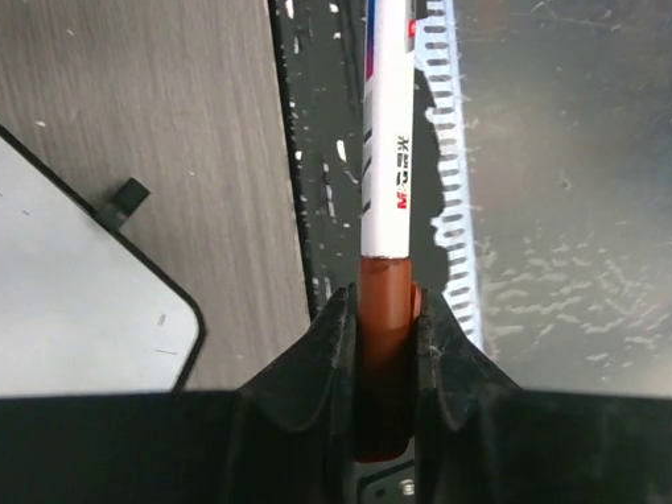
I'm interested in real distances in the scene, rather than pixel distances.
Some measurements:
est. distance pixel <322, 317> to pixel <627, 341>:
47 centimeters
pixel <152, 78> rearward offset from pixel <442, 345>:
22 centimeters
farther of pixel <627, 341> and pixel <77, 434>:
Pixel <627, 341>
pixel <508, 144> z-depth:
42 centimeters
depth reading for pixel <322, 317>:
12 centimeters
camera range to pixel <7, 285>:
24 centimeters
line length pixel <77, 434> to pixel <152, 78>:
32 centimeters
